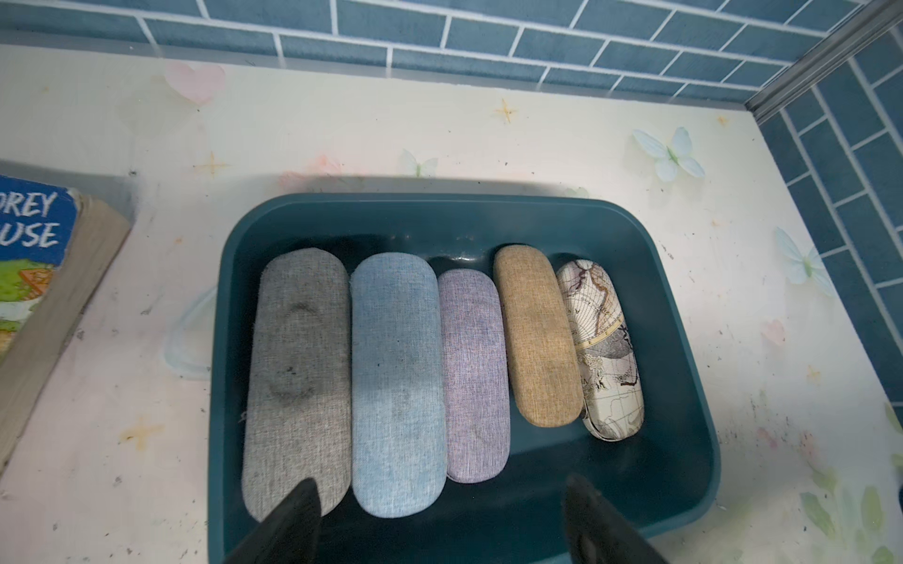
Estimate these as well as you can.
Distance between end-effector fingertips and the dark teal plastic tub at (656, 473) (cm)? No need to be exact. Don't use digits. twenty-six centimetres
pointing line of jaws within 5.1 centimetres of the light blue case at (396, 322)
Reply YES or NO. YES
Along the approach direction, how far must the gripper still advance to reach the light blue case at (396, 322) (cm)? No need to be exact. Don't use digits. twelve centimetres
